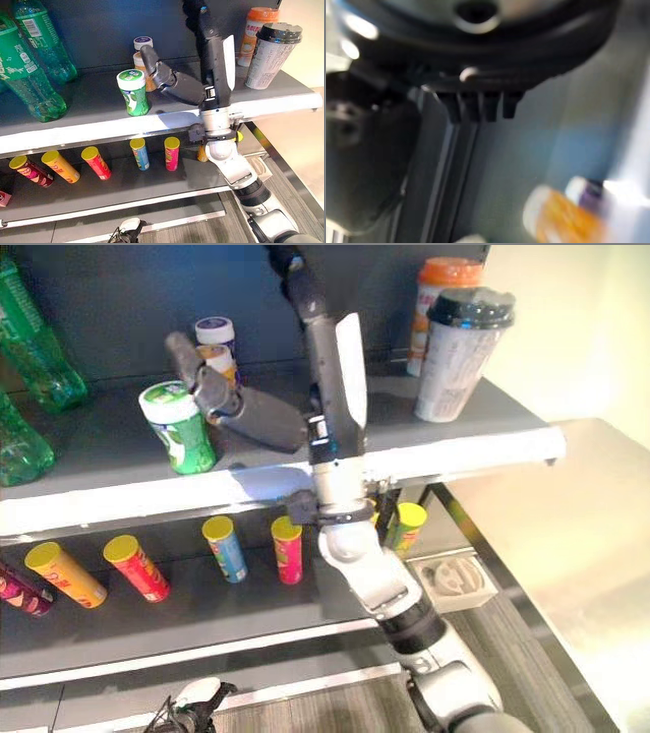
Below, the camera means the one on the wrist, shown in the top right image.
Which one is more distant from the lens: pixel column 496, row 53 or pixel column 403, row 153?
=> Pixel column 403, row 153 is more distant.
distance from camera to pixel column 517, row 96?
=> 0.117 m, roughly.
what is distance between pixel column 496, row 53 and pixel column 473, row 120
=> It comes to 0.099 m.
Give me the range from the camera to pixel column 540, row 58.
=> The depth is 0.048 m.
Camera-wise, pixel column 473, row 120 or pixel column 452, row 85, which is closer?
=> Pixel column 452, row 85, it seems.
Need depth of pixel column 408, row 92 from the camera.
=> The depth is 0.070 m.
